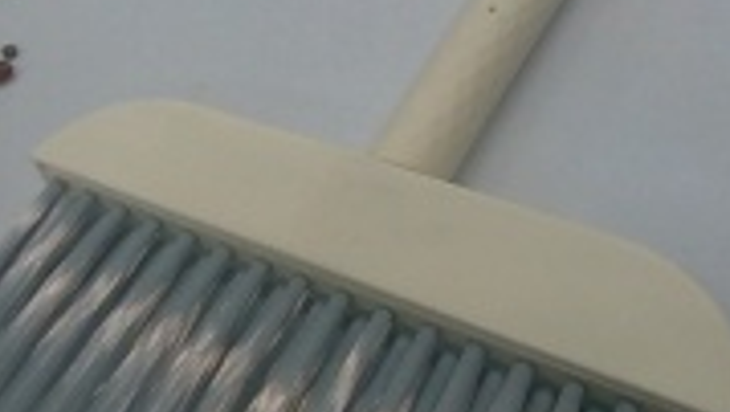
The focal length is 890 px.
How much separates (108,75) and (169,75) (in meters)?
0.019

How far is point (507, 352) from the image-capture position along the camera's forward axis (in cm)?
17.2

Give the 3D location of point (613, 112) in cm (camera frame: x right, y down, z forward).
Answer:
(6.4, -2.5, 22.9)

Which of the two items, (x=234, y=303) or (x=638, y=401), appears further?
(x=234, y=303)

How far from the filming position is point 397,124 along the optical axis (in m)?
0.214

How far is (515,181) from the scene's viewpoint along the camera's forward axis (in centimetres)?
21.6

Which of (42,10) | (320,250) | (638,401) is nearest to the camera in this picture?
(638,401)

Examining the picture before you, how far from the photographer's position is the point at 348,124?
0.769ft

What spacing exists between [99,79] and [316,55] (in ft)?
0.208

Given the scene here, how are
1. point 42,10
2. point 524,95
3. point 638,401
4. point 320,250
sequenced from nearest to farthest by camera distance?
point 638,401, point 320,250, point 524,95, point 42,10

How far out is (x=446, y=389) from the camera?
17.2cm

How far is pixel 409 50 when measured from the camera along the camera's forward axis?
25.1 centimetres

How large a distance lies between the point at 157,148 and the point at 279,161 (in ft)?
0.097

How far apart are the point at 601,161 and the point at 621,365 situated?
0.226ft

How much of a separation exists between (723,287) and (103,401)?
0.133 m

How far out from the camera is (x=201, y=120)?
0.688ft

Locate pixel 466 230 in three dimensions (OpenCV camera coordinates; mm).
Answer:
(21, 5, 184)

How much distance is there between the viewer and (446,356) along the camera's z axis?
17.8 cm

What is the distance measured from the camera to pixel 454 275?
0.178 metres

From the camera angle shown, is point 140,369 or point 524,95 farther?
point 524,95

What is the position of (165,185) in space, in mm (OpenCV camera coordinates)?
(-45, -5, 198)

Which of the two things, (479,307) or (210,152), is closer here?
(479,307)

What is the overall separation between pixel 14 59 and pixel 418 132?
0.437 ft
